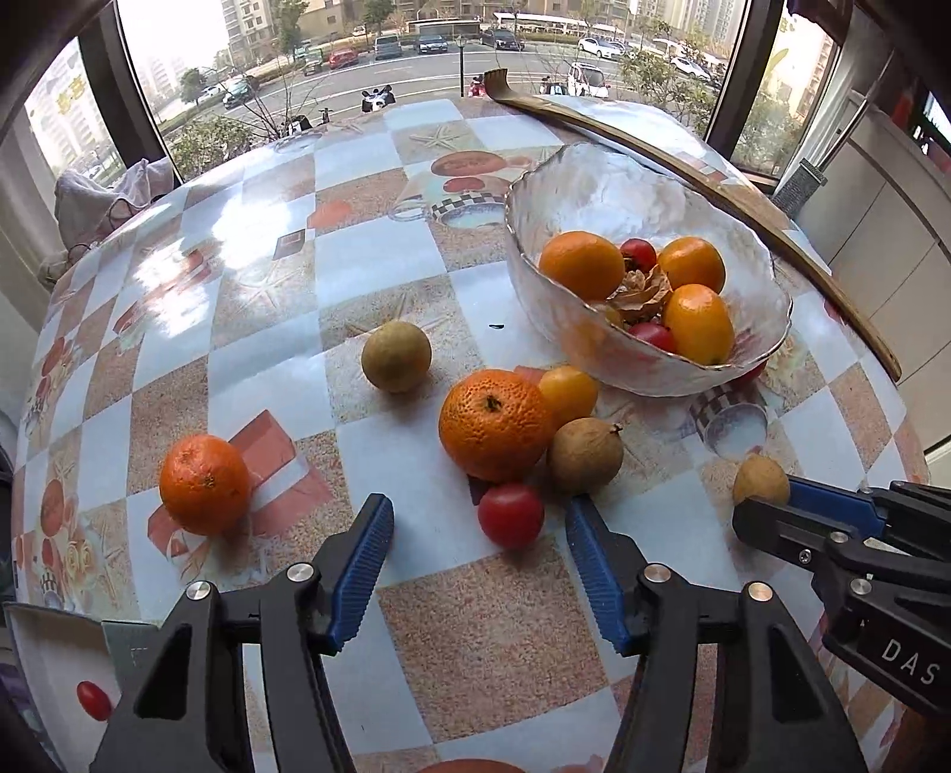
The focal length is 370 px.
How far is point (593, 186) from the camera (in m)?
0.154
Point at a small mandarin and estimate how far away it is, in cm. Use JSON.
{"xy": [205, 485], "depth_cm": 9.8}
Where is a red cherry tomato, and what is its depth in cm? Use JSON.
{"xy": [512, 515], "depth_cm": 10.7}
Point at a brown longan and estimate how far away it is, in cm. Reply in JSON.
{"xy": [586, 455], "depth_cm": 10.9}
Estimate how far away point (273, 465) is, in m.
0.130
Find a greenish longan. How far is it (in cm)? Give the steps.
Position in the image: (397, 355)
Endpoints: (388, 393), (405, 320)
Span in the image = sqrt((405 - 388)^2 + (393 - 320)^2) = 75 px
Real span: about 2.7 cm
Distance = focal length * real span / span in the image = 370 * 2.7 / 75 = 13.3 cm
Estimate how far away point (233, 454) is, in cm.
11.3
